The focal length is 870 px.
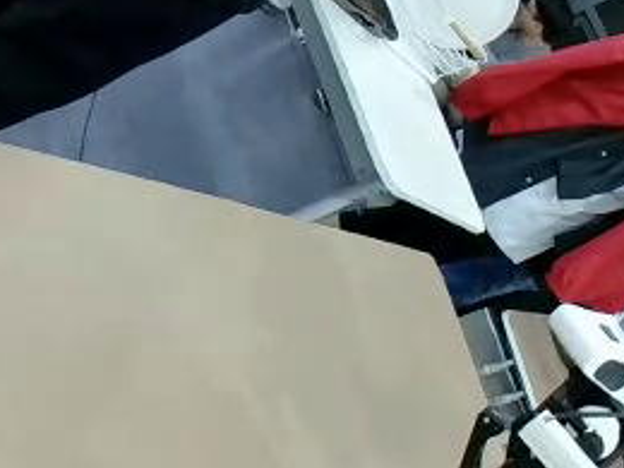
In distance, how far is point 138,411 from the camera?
0.54 m

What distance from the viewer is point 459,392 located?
1.14 m

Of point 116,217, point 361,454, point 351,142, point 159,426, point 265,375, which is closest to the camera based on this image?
point 159,426

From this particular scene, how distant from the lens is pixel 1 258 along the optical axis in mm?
487

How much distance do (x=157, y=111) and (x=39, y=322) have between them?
2031mm

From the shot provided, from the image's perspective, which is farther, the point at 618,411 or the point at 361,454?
the point at 361,454

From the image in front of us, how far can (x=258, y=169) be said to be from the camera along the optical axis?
2.91 metres

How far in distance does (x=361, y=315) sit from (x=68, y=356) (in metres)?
0.48

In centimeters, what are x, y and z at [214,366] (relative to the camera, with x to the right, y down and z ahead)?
(-7.2, 9.8, 64.3)

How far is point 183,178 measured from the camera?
244.0cm

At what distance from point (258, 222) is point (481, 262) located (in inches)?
57.67

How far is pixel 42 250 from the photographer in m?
0.52

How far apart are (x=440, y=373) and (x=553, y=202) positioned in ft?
3.35

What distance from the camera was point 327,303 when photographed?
0.87m

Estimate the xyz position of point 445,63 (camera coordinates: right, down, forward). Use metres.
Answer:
(0.300, -0.386, 1.928)

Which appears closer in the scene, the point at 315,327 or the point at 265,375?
the point at 265,375

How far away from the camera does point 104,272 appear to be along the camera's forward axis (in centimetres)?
57.2

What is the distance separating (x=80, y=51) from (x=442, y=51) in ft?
3.45

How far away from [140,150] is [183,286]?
169.9 centimetres

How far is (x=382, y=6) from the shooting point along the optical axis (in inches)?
64.67

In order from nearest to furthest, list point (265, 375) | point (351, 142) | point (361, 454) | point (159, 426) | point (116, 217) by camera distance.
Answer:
point (159, 426) < point (116, 217) < point (265, 375) < point (361, 454) < point (351, 142)

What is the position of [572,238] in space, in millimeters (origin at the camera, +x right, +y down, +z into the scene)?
(638, 3, 2075)

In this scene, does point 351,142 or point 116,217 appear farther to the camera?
point 351,142
